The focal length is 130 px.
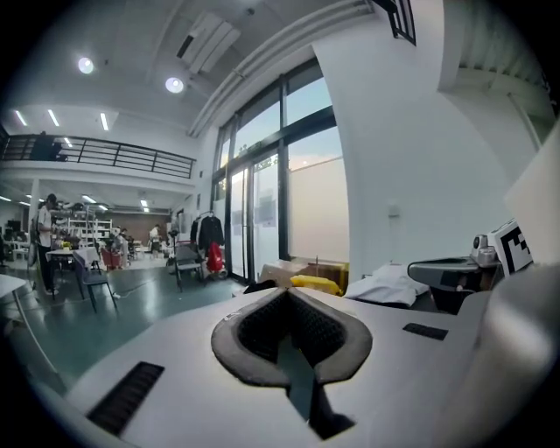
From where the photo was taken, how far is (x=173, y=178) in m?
3.313

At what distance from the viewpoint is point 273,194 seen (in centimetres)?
204.3

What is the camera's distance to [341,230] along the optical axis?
140.4cm

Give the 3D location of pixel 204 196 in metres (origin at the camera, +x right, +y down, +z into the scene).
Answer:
(-2.159, -0.676, 3.361)

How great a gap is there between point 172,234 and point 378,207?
398.1 centimetres

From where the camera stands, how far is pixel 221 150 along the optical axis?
11.474 ft

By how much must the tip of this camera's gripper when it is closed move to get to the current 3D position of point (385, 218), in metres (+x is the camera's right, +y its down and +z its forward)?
(0.811, -0.073, 0.791)

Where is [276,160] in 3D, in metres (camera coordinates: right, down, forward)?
(-0.100, -0.995, 2.082)

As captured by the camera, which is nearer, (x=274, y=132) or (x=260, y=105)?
(x=274, y=132)

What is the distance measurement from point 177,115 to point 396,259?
644.2cm

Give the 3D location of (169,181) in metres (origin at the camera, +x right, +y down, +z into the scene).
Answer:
(-3.409, -1.187, 3.230)

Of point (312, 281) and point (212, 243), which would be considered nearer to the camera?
point (312, 281)

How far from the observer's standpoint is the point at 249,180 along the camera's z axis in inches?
94.94

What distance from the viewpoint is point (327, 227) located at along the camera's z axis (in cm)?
151.5

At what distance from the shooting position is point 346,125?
3.523 ft

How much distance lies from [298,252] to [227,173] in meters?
2.406

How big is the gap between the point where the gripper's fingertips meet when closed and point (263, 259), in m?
2.128

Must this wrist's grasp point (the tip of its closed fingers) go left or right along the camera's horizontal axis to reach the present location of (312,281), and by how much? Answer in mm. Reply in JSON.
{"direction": "right", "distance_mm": 215}

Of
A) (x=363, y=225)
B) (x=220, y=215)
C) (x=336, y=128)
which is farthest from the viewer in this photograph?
(x=220, y=215)

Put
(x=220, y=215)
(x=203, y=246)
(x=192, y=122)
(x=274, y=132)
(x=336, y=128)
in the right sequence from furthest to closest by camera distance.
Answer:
(x=192, y=122) > (x=220, y=215) > (x=203, y=246) > (x=274, y=132) > (x=336, y=128)

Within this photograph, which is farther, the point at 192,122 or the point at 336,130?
the point at 192,122

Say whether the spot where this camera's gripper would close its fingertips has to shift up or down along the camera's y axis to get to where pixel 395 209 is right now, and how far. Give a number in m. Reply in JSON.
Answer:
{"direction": "up", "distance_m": 0.141}

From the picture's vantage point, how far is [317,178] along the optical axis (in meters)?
1.627

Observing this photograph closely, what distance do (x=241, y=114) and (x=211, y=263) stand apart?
153.59 inches

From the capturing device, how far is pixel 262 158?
227.6 centimetres

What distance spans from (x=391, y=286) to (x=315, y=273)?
45.17 inches

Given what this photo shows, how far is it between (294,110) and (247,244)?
2.523 meters
